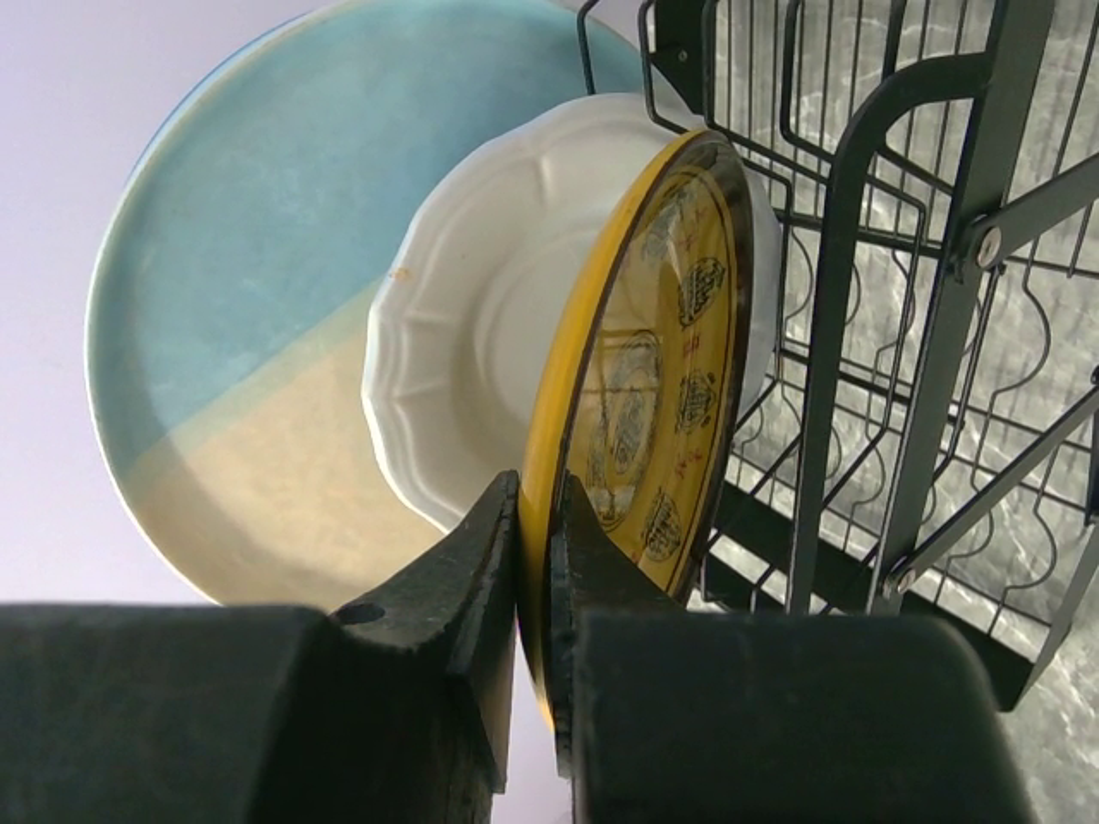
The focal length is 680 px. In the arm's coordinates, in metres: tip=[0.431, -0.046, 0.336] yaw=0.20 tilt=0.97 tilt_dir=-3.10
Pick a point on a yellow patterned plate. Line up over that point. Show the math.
Yellow patterned plate: at (663, 395)
Where the gripper would land: right of the picture
Gap right in the picture ≈ -0.023 m
Gap up in the picture ≈ -0.018 m
Picture right, in the arm's axes = (cos(yaw), sin(yaw)) = (cos(0.20), sin(0.20)) = (0.980, 0.199)
Picture up, in the arm's axes = (-sin(yaw), cos(yaw)) = (-0.199, 0.980)
Move = gap right * picture right + gap up * picture up = -0.023 * (0.980, 0.199) + (-0.018) * (-0.199, 0.980) = (-0.019, -0.022) m
Target = tip + move = (0.431, -0.046) + (-0.019, -0.022) = (0.412, -0.068) m
Length of the move = sqrt((-0.019)^2 + (-0.022)^2) = 0.029 m
Lined up to begin with (within 0.02 m)? 0.029 >= 0.02, so no
